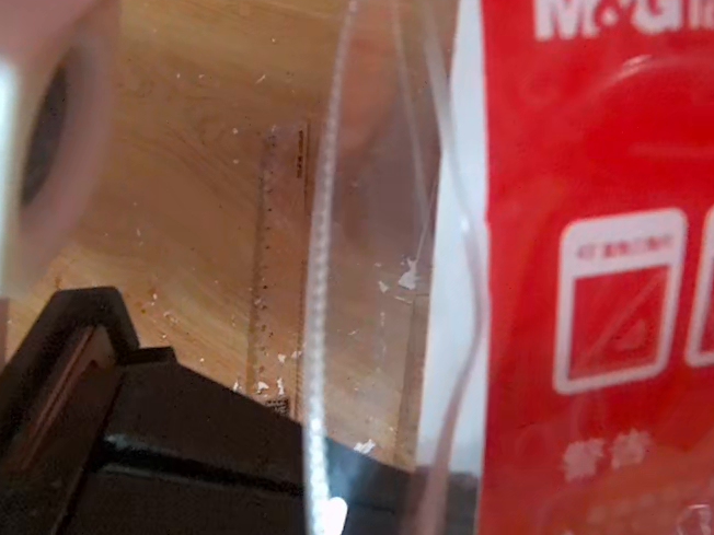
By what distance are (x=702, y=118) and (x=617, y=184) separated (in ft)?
0.036

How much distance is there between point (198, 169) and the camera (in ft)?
1.426

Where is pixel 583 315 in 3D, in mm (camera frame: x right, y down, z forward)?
(27, 5, 86)

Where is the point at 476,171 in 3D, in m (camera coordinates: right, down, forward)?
(0.013, -0.010, 0.079)

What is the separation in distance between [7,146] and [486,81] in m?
0.051

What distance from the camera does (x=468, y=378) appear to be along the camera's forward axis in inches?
3.47

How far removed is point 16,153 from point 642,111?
6.7 centimetres

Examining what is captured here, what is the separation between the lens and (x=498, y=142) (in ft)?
0.253

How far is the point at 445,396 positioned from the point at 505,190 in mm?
25

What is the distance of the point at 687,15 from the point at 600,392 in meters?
0.042

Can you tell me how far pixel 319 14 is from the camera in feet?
1.377

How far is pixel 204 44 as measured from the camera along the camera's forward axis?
457mm

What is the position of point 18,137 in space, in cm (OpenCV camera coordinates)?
(-3.6, -1.3, 8.1)

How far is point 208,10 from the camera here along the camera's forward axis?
46.3 centimetres

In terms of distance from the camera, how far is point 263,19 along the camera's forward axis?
439 millimetres

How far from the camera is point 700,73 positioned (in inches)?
2.96

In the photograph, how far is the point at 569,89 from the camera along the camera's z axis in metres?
0.075

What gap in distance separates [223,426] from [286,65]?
0.317 m
